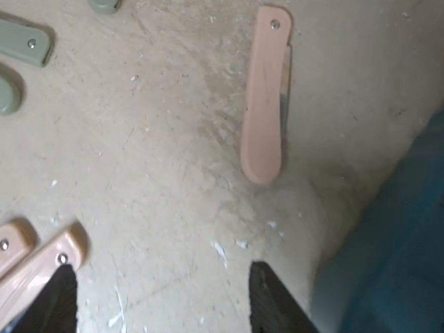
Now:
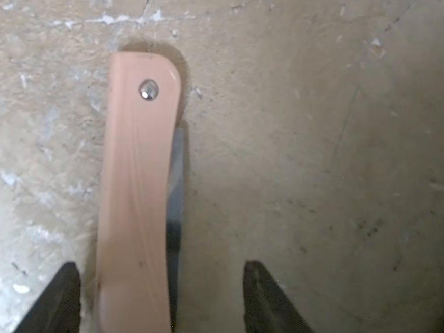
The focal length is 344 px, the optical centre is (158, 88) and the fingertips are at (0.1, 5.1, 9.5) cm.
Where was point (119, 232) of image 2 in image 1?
[257, 88]
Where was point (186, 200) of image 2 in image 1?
[290, 83]
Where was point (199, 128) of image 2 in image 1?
[299, 49]
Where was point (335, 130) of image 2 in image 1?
[378, 58]
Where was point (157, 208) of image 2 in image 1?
[276, 80]
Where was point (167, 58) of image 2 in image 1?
[284, 10]
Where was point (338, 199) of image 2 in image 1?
[377, 95]
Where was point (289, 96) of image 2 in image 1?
[351, 38]
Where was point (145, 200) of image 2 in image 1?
[270, 75]
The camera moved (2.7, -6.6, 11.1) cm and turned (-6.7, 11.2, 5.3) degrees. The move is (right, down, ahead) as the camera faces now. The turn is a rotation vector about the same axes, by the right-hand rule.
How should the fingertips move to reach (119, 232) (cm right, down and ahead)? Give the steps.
Match in image 1: (257, 88)
Lens distortion: small
Without the rotation = (257, 88) rotated by (6.7, -11.2, -5.3) degrees = (185, 42)
Parallax in y = 42 − 232 = -190 px
Pixels from centre = 42 − 88 = -46 px
Depth = (focal length × move down − pixels from centre × move ahead) / parallax = (344 × (-6.6) − (-46) × 11.1) / (-190) = (-2270.4 − (-510.6)) / (-190) = -1759.8 / (-190) = 9.3 cm
Right of the camera ≈ -1.1 cm
Down from the camera ≈ 3.6 cm
Offset = (right, down, depth) − fingertips = (-1.1, 3.6, 9.3) − (0.1, 5.1, 9.5) = (-1.2, -1.5, -0.2) cm
If I closed now, would that point be between the fingertips? maybe
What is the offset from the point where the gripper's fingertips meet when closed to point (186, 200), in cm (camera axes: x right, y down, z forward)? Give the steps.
Match in image 1: (290, 83)
Lens distortion: small
Without the rotation = (290, 83) rotated by (6.7, -11.2, -5.3) degrees = (216, 35)
Parallax in y = 35 − 200 = -165 px
Pixels from centre = 35 − 88 = -53 px
Depth = (focal length × move down − pixels from centre × move ahead) / parallax = (344 × (-6.6) − (-53) × 11.1) / (-165) = (-2270.4 − (-588.3)) / (-165) = -1682.1 / (-165) = 10.2 cm
Right of the camera ≈ 0.8 cm
Down from the camera ≈ 3.1 cm
Offset = (right, down, depth) − fingertips = (0.8, 3.1, 10.2) − (0.1, 5.1, 9.5) = (0.7, -2.0, 0.7) cm
If I closed now, would that point be between the fingertips? maybe
